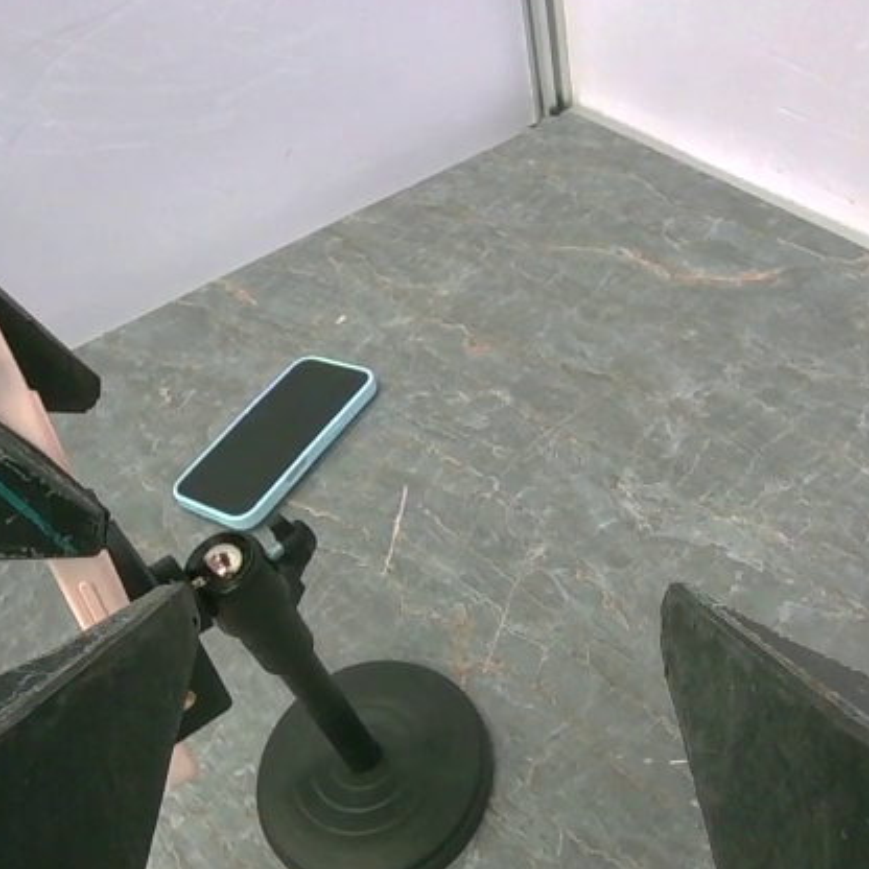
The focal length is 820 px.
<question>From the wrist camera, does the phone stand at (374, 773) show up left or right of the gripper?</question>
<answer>Should be left.</answer>
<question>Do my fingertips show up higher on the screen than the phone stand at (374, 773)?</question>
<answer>Yes.</answer>
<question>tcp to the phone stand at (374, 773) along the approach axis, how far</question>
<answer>Roughly 0.062 meters ahead of the tips.</answer>
